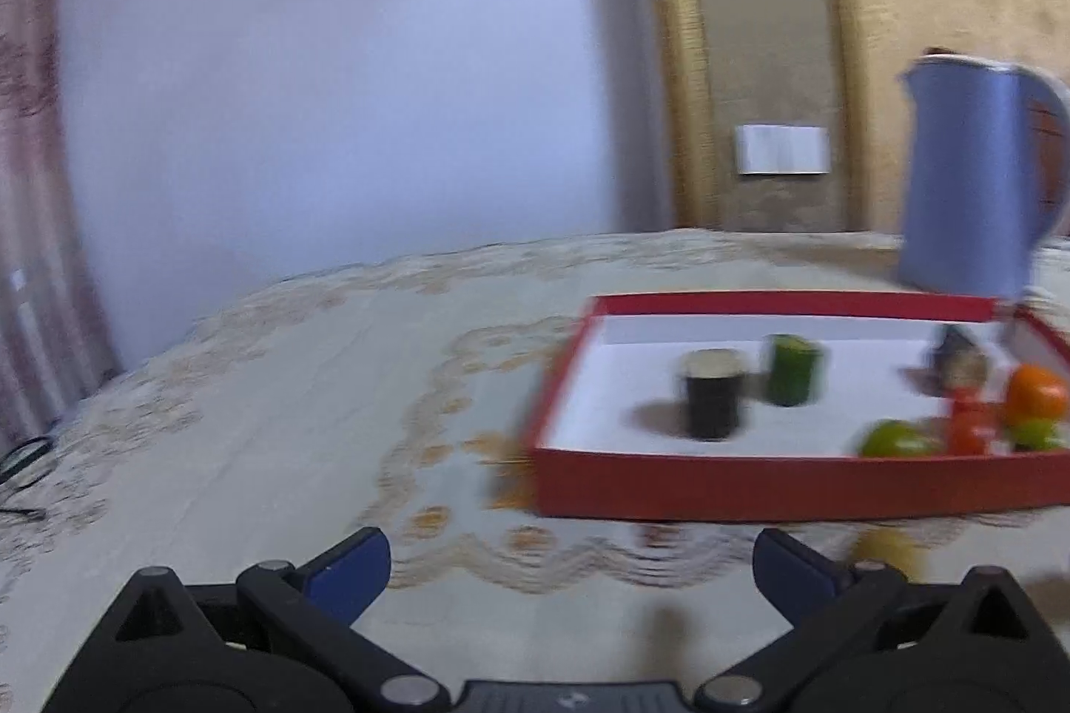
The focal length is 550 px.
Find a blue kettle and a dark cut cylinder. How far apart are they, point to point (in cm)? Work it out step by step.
Blue kettle: pixel (980, 215), depth ≈ 37.0 cm
Dark cut cylinder: pixel (712, 373), depth ≈ 24.7 cm
Difference in the image plane ≈ 33.2 cm
Depth difference = 37.0 − 24.7 = 12.3 cm
Straight-line distance = √(difference in the image plane² + depth difference²) = √(33.2² + 12.3²) = 35.4 cm
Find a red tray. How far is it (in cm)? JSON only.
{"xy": [610, 402], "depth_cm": 30.6}
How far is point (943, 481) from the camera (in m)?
0.18
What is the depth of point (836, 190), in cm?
90.5
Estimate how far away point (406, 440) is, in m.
0.29
